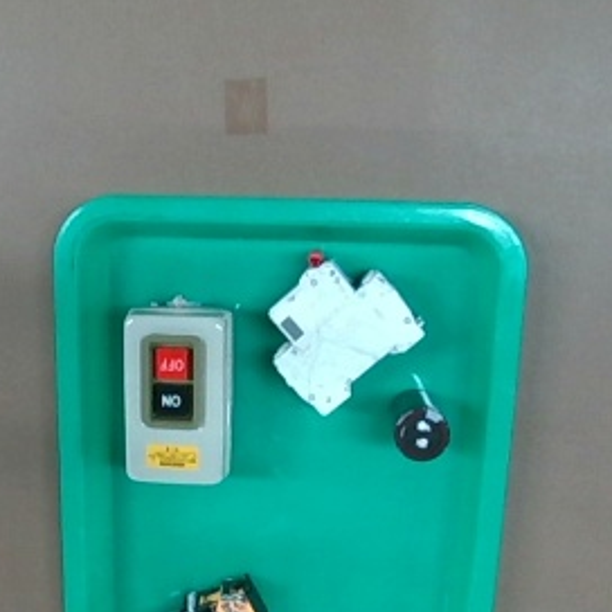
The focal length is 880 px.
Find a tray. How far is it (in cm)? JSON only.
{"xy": [367, 547], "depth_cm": 54.7}
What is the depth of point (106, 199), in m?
0.491
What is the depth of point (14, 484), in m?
0.566
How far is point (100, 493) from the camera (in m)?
0.545
